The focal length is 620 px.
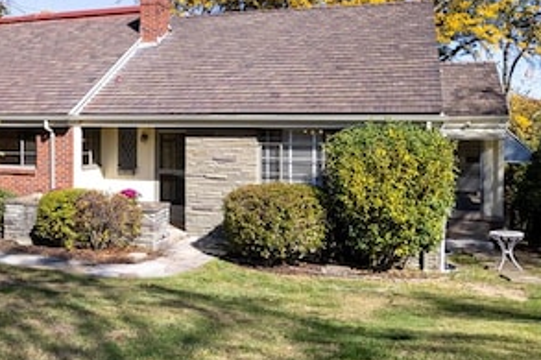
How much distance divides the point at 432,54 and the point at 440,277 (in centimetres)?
497

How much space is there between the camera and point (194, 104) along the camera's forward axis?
13784mm

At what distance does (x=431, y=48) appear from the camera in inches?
562

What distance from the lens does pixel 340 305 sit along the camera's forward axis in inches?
345

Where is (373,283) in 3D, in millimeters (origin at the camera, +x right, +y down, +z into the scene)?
(1641, 1693, 10967)

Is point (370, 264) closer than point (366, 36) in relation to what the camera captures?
Yes

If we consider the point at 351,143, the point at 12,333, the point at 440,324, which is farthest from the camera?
the point at 351,143

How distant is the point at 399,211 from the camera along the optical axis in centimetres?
1149

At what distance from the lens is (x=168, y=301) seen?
7.89 meters

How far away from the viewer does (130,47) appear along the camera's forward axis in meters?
16.6

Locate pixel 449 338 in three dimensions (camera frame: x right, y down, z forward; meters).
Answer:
(1.77, 1.60, 6.94)

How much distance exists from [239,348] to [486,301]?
539 cm

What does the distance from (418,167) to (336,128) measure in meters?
2.14

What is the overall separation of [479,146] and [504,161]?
4.28ft

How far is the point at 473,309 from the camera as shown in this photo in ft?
30.7

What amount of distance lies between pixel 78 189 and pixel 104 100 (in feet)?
9.09

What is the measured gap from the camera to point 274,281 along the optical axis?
1054 cm

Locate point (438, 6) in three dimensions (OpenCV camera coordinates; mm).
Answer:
(6100, -6510, 24052)

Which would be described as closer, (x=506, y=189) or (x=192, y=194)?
(x=192, y=194)

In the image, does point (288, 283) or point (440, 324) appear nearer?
point (440, 324)

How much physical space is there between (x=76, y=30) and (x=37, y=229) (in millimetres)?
8261

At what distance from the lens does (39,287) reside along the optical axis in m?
8.19

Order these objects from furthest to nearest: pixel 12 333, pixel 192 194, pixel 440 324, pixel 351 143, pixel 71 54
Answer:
pixel 71 54, pixel 192 194, pixel 351 143, pixel 440 324, pixel 12 333
